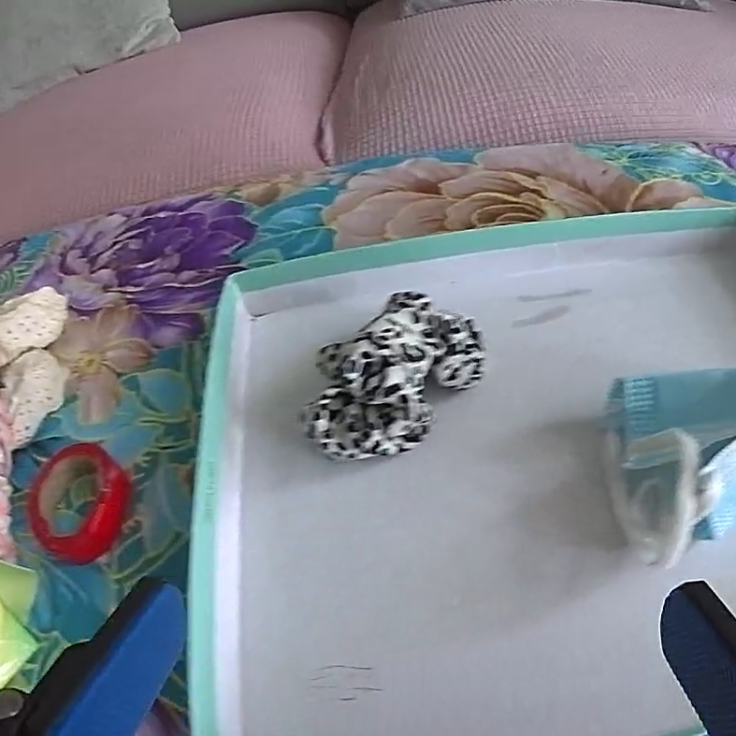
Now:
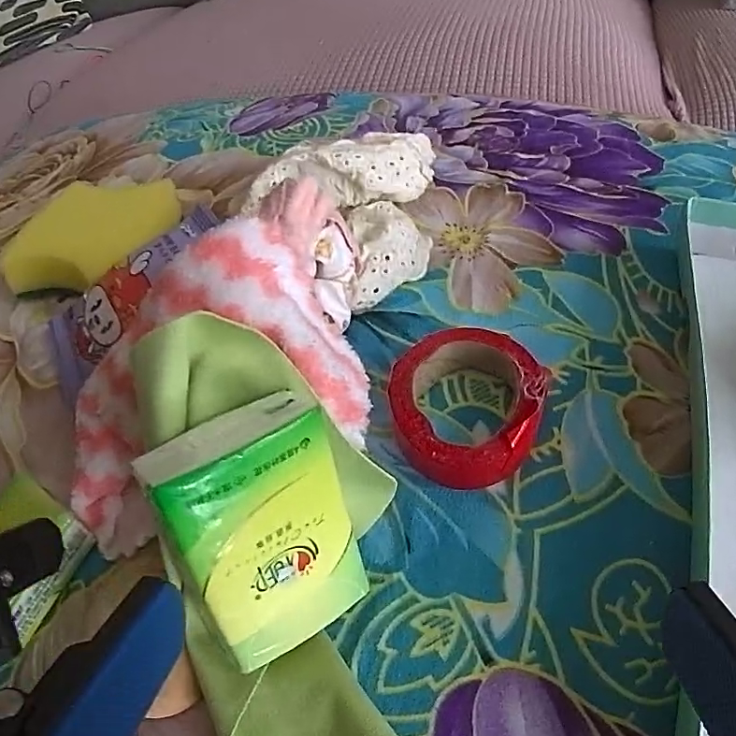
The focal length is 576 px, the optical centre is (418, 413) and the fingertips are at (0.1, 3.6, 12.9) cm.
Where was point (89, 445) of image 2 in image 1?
out of view
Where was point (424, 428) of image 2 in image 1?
[45, 529]
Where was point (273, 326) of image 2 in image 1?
out of view
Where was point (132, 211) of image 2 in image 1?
out of view
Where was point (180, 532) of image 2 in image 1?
out of view
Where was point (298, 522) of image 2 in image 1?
out of view
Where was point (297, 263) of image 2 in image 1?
out of view
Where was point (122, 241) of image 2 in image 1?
out of view
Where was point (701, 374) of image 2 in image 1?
[203, 442]
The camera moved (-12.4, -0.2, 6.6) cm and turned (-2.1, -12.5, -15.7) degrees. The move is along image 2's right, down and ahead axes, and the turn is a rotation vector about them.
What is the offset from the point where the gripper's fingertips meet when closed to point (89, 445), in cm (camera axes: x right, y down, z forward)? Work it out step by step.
Match in image 1: out of view, so can't triangulate
Estimated depth ≈ 18.0 cm
Right of the camera ≈ -11.6 cm
Down from the camera ≈ 1.1 cm
Offset = (right, down, depth) − fingertips = (-11.6, 1.1, 18.0) − (0.1, 3.6, 12.9) = (-11.7, -2.5, 5.1) cm
Between the fingers? no
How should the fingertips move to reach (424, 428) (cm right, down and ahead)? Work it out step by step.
Match in image 1: (45, 529)
Lens distortion: too large to triangulate
Estimated depth ≈ 18.1 cm
Right of the camera = (x − centre x) × depth ÷ focal length = (424 − 418) × 18.1 ÷ 576 = 0.2 cm
Down from the camera = (y − centre y) × depth ÷ focal length = (428 − 413) × 18.1 ÷ 576 = 0.5 cm
Offset = (right, down, depth) − fingertips = (0.2, 0.5, 18.1) − (0.1, 3.6, 12.9) = (0.1, -3.1, 5.2) cm
Between the fingers? no
